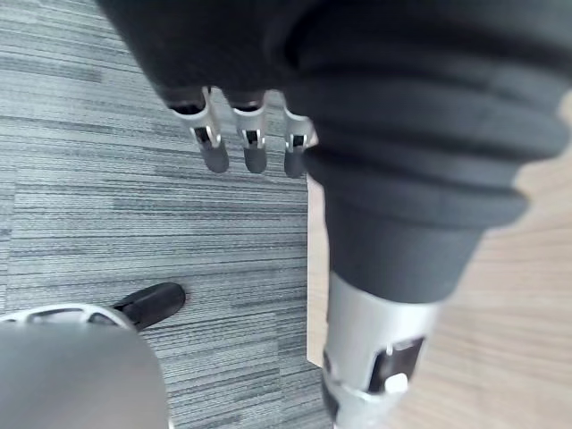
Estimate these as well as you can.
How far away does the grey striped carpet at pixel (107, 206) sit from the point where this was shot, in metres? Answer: 0.524 metres
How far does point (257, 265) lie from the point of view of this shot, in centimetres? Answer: 60.7 centimetres
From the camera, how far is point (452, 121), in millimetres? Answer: 48 millimetres
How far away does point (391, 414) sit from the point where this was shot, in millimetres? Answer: 374 millimetres
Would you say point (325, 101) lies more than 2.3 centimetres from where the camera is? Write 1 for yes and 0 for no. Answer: 1
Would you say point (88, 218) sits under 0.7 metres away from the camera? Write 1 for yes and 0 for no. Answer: 1
